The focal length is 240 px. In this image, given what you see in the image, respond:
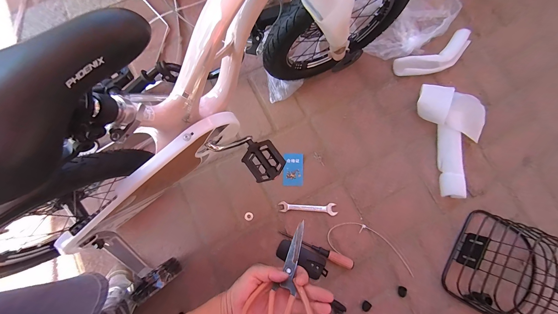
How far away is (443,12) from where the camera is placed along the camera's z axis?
684 mm

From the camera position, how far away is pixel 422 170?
66.8cm

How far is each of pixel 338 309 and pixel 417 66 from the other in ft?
2.268

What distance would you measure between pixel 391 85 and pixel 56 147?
754 millimetres

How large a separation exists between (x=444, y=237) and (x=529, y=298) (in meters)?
0.225

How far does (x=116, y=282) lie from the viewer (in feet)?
1.837

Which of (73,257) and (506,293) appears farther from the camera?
(73,257)

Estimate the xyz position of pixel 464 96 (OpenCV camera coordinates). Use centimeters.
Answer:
(53.4, -17.5, 68.1)

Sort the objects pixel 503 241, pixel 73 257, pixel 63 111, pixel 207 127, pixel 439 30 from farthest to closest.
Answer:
1. pixel 439 30
2. pixel 73 257
3. pixel 503 241
4. pixel 207 127
5. pixel 63 111

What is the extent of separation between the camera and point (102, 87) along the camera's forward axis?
38.4 centimetres

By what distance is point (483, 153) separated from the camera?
673 millimetres

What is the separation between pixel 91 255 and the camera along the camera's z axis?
24.28 inches

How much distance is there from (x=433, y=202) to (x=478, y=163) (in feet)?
0.583

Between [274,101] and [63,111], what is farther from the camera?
[274,101]

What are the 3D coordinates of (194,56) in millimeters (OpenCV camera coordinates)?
(-117, -140, 329)

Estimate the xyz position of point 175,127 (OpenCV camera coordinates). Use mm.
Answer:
(-173, -50, 395)

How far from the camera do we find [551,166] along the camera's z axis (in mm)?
657

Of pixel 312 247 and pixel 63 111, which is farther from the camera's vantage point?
pixel 312 247

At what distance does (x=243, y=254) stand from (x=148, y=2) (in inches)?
31.97

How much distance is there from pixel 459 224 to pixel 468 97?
1.166ft

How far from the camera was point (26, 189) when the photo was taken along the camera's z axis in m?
0.216

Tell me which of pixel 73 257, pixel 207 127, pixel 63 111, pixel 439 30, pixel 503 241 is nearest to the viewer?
pixel 63 111

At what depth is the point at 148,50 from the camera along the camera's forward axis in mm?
722
